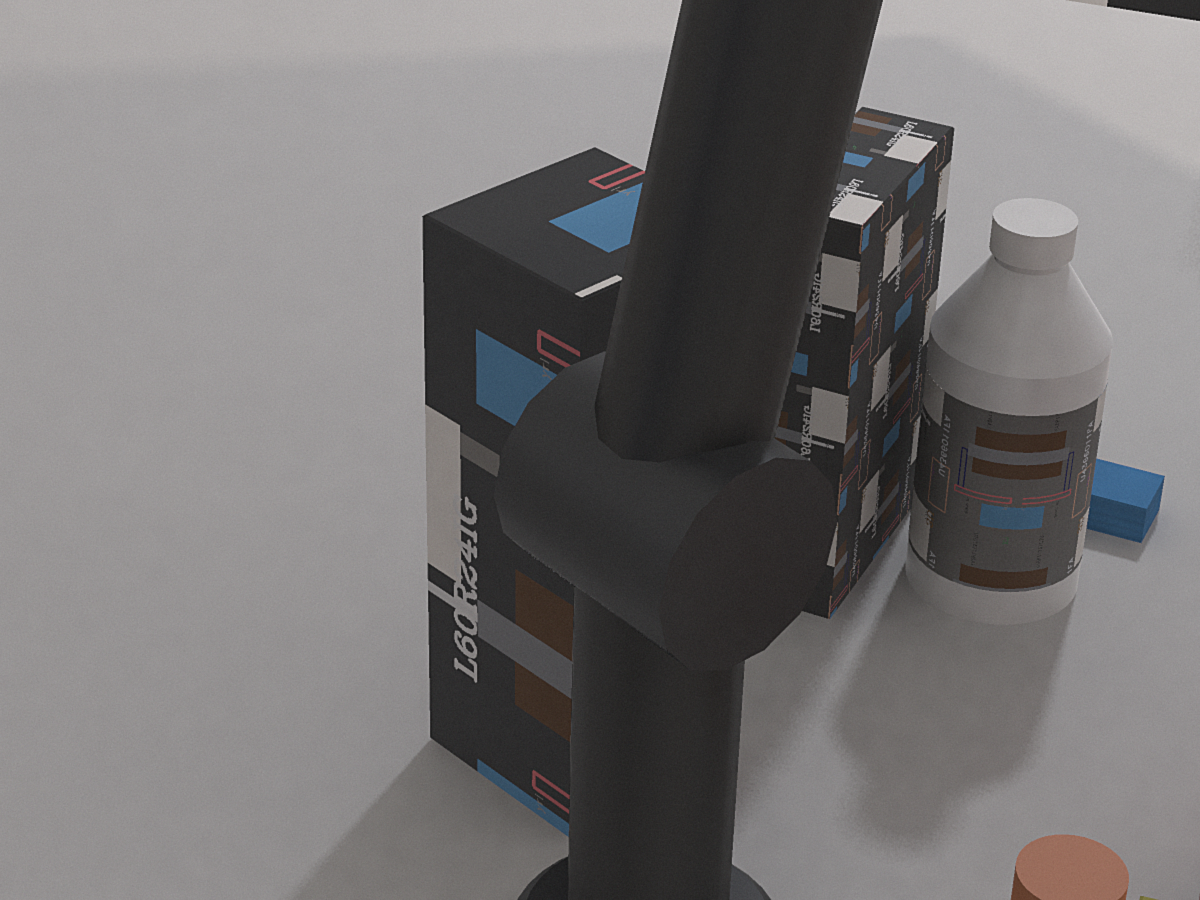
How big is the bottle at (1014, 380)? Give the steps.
Physical size ≈ 16.1 cm
Edges: (982, 622), (1039, 199)
Size in pixels = √((1039 - 982)² + (622 - 199)²) = 427 px
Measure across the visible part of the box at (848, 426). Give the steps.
Physical size ≈ 18.9 cm
Edges: (824, 617), (888, 112)
Size in pixels = √((888 - 824)² + (617 - 112)²) = 509 px
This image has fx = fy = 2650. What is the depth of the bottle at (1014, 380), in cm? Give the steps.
Depth = focal length · physical size / size in pixels = 2650 · 16.1 / 427 = 99.9 cm
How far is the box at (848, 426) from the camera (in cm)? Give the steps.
Depth = focal length · physical size / size in pixels = 2650 · 18.9 / 509 = 98.4 cm
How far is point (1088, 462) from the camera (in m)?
0.968
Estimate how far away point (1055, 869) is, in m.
0.705
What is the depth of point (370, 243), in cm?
123.5
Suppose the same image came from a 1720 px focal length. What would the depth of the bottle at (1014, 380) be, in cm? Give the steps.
Depth = focal length · physical size / size in pixels = 1720 · 16.1 / 427 = 64.9 cm
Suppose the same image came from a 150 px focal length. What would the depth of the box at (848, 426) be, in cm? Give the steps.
Depth = focal length · physical size / size in pixels = 150 · 18.9 / 509 = 5.6 cm
